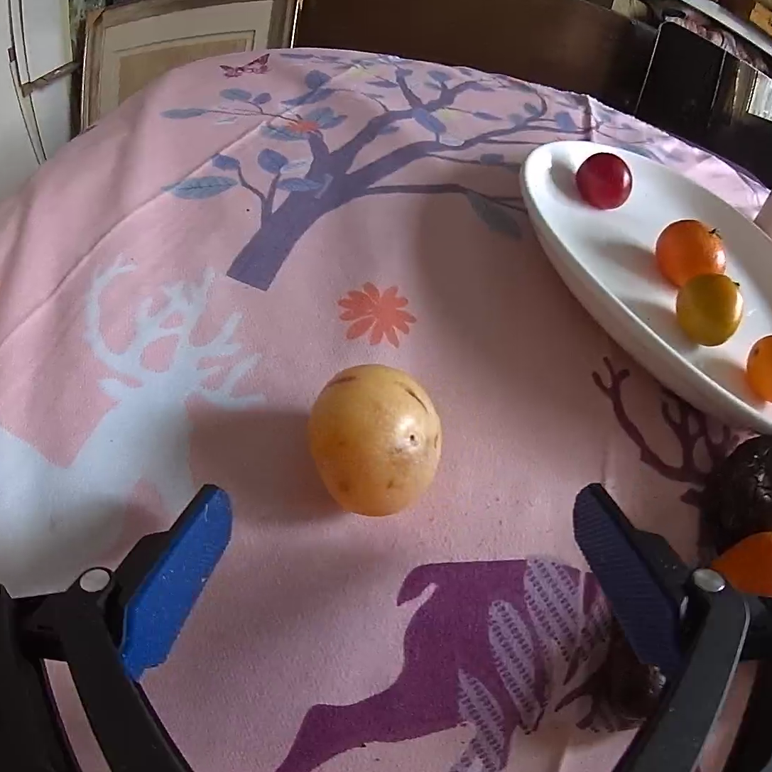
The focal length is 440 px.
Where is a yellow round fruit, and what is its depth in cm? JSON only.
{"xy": [374, 447], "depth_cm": 10.9}
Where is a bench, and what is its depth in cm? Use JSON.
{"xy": [52, 300], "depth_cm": 15.3}
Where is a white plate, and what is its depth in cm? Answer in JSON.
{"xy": [586, 272], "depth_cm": 15.8}
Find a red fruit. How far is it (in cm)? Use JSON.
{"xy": [604, 180], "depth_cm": 24.0}
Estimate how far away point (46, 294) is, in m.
0.15
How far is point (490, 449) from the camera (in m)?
0.15
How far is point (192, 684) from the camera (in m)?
0.09
